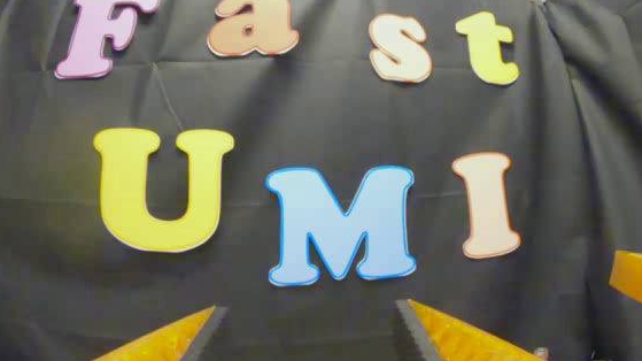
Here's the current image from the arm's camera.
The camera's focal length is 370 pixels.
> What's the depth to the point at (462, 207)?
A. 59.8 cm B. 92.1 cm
B. 92.1 cm
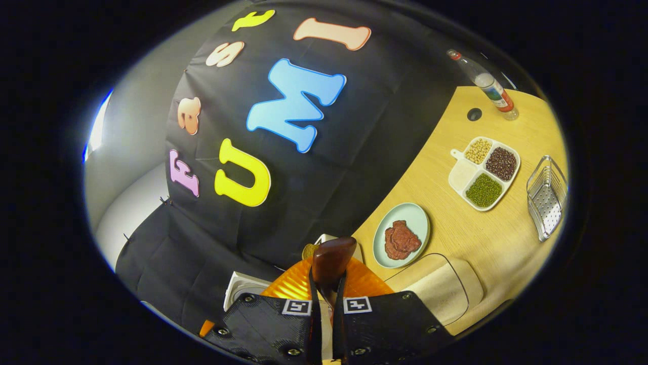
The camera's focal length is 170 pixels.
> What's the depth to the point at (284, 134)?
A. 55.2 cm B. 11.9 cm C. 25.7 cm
A. 55.2 cm
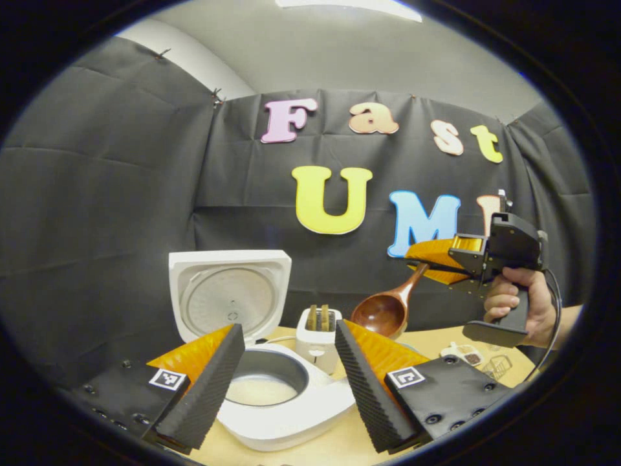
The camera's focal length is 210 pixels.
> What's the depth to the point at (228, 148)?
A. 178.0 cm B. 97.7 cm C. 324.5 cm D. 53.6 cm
B. 97.7 cm
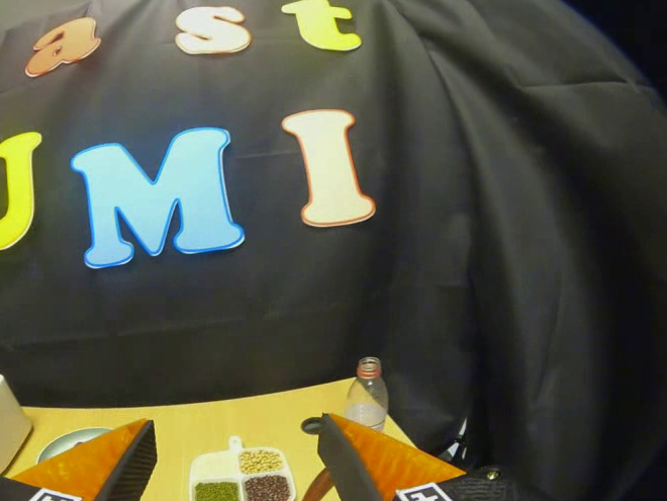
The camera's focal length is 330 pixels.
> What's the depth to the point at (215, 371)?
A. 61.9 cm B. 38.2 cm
A. 61.9 cm
